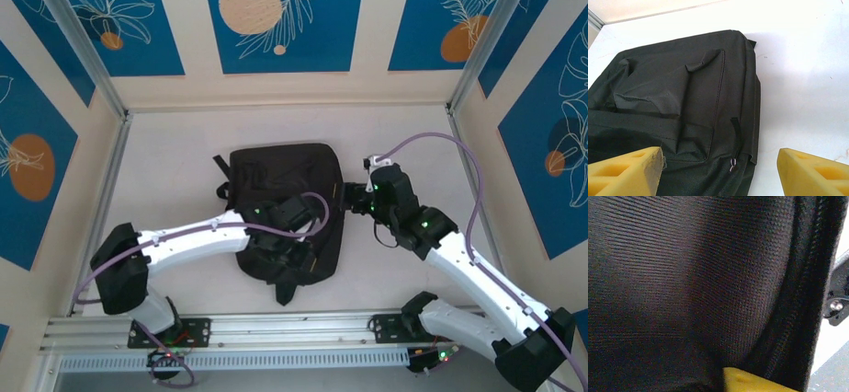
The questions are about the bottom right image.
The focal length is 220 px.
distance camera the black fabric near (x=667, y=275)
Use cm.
10.6
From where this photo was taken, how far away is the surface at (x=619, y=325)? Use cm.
9.9
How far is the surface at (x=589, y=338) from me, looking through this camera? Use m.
0.092
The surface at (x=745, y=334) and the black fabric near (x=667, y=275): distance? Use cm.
4.6
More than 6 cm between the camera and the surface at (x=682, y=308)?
Yes.
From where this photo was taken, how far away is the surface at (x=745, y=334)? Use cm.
9.3
